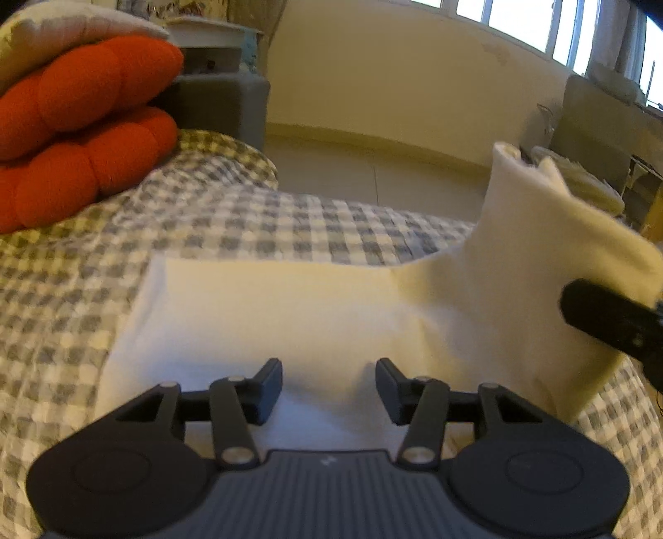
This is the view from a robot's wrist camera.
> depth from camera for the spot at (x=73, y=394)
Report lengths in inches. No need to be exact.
~6 in.
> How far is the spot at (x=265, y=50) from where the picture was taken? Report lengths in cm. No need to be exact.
~150 cm.
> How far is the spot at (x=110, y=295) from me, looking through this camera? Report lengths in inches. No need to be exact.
~8 in.
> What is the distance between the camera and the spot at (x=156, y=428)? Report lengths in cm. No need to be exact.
~6 cm.
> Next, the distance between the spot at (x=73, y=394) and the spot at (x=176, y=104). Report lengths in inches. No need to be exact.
~21 in.
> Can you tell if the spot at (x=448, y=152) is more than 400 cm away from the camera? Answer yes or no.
No.
